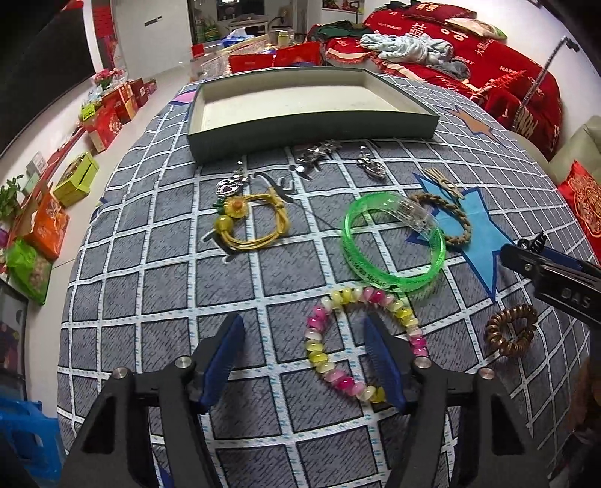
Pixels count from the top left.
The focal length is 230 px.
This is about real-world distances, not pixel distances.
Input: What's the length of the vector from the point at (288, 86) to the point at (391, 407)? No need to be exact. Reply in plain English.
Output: 42 cm
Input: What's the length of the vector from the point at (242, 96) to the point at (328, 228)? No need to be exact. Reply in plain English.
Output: 29 cm
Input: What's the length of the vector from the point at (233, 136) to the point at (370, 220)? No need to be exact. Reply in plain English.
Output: 14 cm
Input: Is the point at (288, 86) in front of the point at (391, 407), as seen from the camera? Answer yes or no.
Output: No.
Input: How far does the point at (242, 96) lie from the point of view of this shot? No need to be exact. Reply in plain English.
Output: I'd say 29 cm.
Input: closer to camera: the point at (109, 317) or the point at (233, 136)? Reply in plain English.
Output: I'd say the point at (109, 317).
